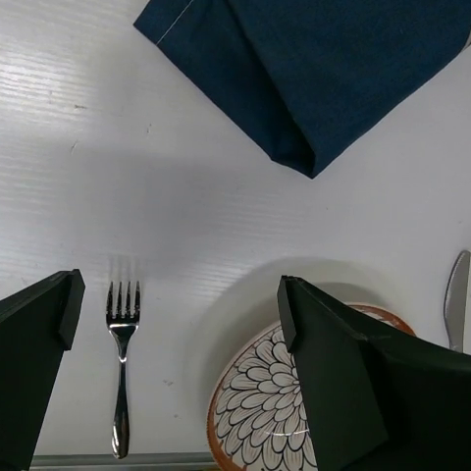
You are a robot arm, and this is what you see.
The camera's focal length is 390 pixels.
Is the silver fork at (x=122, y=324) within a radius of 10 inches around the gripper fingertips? yes
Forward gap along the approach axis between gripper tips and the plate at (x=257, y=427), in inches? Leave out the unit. 0.5
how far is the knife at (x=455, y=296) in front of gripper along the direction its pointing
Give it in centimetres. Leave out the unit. 11.3
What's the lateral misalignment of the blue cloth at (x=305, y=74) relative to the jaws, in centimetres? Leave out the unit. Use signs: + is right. 7.4
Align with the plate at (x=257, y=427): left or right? right
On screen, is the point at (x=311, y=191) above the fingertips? yes
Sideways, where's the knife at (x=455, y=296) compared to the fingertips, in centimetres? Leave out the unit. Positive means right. 26.1
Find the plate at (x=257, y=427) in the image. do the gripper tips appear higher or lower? higher
